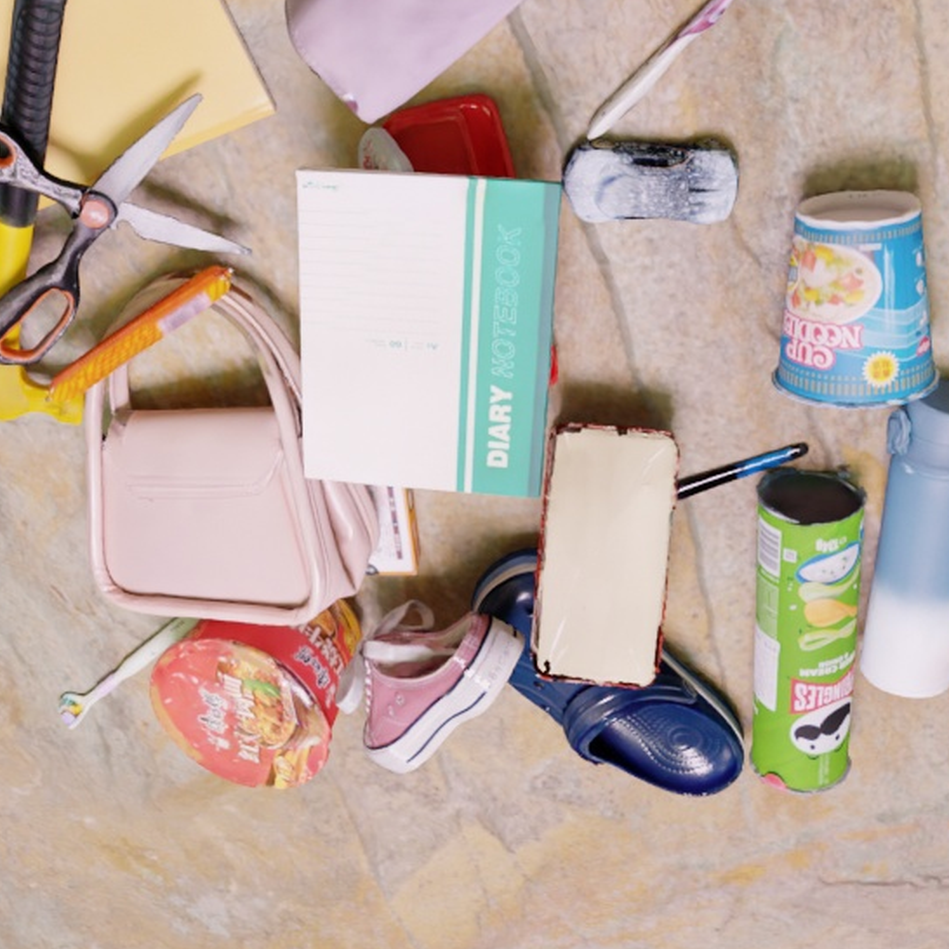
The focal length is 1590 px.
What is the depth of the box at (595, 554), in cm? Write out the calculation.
Edges: (614, 425), (590, 684)
Physical span ≈ 16.9 cm
Span in the image = √((614 − 590)² + (684 − 425)²) = 260 px
Depth = focal length × physical span / span in the image = 1590 × 16.9 / 260 = 103.3 cm
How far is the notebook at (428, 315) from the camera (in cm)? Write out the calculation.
Edges: (428, 172), (428, 490)
Physical span ≈ 18.7 cm
Span in the image = 490 − 172 = 318 px
Depth = focal length × physical span / span in the image = 1590 × 18.7 / 318 = 93.5 cm
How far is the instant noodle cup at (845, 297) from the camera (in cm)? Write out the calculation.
Edges: (855, 190), (855, 408)
Physical span ≈ 12.9 cm
Span in the image = 408 − 190 = 218 px
Depth = focal length × physical span / span in the image = 1590 × 12.9 / 218 = 94.1 cm
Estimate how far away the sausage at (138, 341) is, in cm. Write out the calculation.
Edges: (49, 399), (230, 269)
Physical span ≈ 14.4 cm
Span in the image = √((230 − 49)² + (399 − 269)²) = 223 px
Depth = focal length × physical span / span in the image = 1590 × 14.4 / 223 = 102.7 cm
